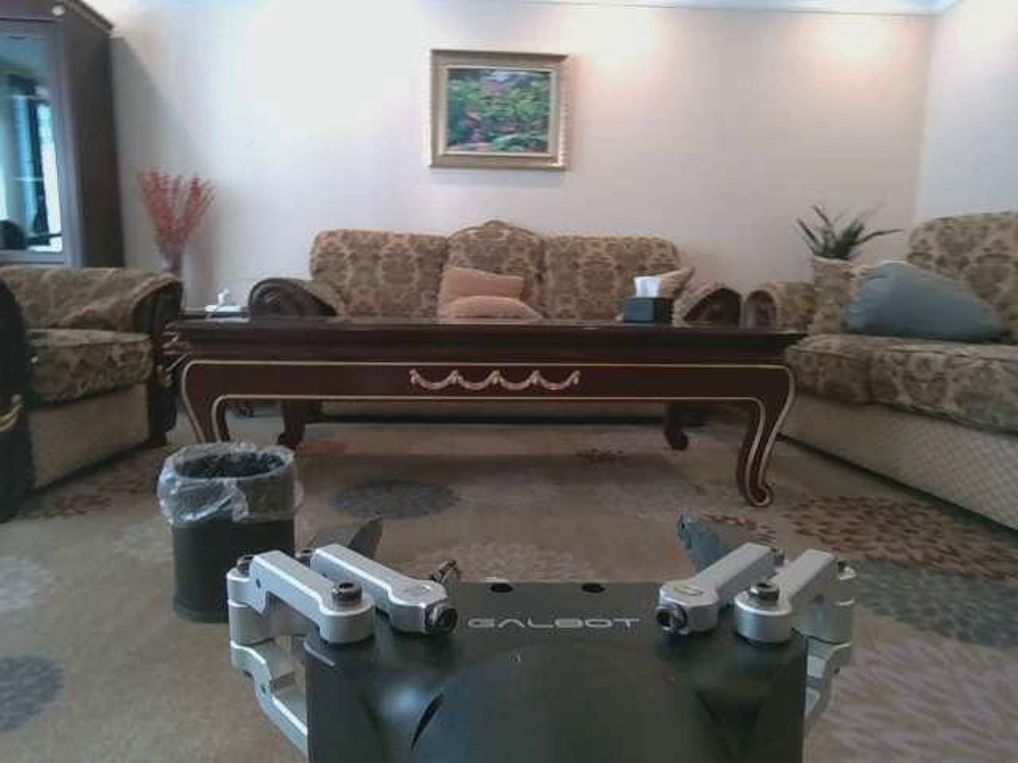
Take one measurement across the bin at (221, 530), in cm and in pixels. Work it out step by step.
Actual size ≈ 20.8 cm
Edges: (172, 538), (295, 520)
Size in pixels = √((295 - 172)² + (538 - 520)²) = 124 px
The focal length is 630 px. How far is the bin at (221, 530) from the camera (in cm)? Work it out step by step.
Depth = focal length · actual size / size in pixels = 630 · 20.8 / 124 = 105.7 cm
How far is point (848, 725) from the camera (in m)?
0.846
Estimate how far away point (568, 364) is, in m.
1.685
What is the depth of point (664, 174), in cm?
369.5
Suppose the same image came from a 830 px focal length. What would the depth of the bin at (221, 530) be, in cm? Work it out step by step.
Depth = focal length · actual size / size in pixels = 830 · 20.8 / 124 = 139.2 cm
